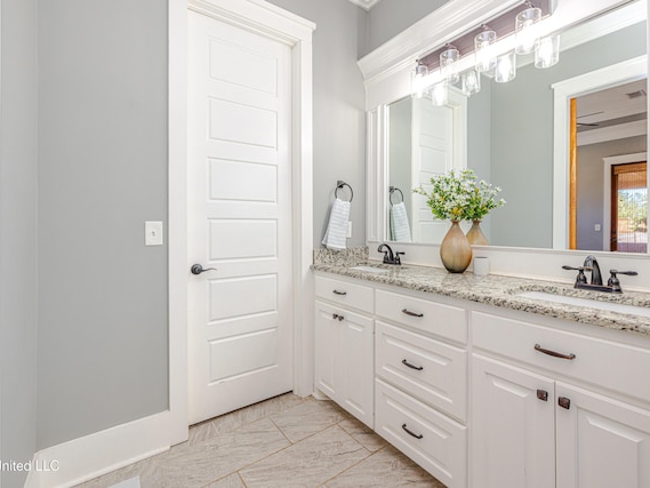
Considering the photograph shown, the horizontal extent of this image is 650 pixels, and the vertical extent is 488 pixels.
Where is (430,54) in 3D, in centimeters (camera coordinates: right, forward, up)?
(67, 207, 120)

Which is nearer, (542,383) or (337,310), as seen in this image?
(542,383)

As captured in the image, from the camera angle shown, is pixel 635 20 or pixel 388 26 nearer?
pixel 635 20

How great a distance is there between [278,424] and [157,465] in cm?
63

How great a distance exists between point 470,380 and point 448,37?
6.32 ft

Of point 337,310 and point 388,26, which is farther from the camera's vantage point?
point 388,26

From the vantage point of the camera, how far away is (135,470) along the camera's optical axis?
1556 mm

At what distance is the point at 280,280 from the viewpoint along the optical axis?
7.37ft

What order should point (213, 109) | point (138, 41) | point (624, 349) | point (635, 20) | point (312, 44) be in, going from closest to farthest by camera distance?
point (624, 349) < point (635, 20) < point (138, 41) < point (213, 109) < point (312, 44)

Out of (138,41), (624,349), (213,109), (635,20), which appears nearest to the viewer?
(624,349)

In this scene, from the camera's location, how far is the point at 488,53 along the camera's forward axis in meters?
1.78

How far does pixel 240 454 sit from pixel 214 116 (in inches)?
73.9

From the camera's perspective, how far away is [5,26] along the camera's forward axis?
100 centimetres

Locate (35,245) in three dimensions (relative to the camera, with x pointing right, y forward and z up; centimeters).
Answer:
(-122, 138, 0)

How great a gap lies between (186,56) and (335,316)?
5.52ft

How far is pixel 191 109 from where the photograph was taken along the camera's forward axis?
188 cm

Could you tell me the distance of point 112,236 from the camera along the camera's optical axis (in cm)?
156

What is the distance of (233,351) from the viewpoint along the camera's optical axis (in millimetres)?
2060

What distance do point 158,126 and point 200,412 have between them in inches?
63.8

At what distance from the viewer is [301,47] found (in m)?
2.22

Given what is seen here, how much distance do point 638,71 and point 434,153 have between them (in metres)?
0.99

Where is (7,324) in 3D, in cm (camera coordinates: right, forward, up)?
(-99, 102, -25)

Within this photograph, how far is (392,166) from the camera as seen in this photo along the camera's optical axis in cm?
244
